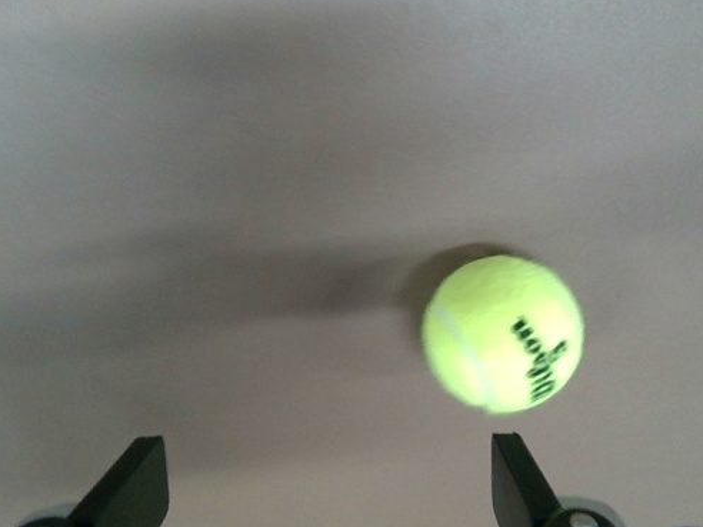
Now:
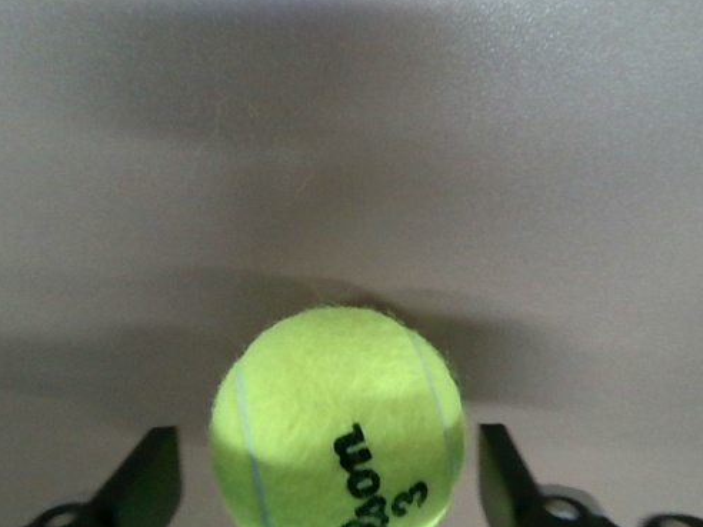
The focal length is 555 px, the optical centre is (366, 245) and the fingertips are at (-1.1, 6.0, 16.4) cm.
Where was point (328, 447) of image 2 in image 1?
[507, 331]
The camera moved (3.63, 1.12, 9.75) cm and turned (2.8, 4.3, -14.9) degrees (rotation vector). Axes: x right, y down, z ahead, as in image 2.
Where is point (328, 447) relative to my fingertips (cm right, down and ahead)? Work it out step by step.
Same point in image 1: (507, 331)
Lens distortion: small
With the camera's turn undone = (507, 331) rotated by (-2.8, -4.3, 14.9) degrees = (435, 385)
Parallax in x = 435 - 328 = 107 px
Pixels from centre = 435 - 366 = 69 px
Depth = (focal length × move right - pixels from centre × move ahead) / parallax = (555 × 3.63 - 69 × 9.75) / 107 = (2014.65 - 672.75) / 107 = 1341.9 / 107 = 12.5 cm
Right of the camera = (x - centre x) × depth / focal length = (328 - 366) × 12.5 / 555 = -0.9 cm
Down from the camera = (y - centre y) × depth / focal length = (447 - 245) × 12.5 / 555 = 4.5 cm
Offset = (right, down, depth) - fingertips = (-0.9, 4.5, 12.5) - (-1.1, 6.0, 16.4) = (0.2, -1.5, -3.9) cm
Is that point where the fingertips would close? no
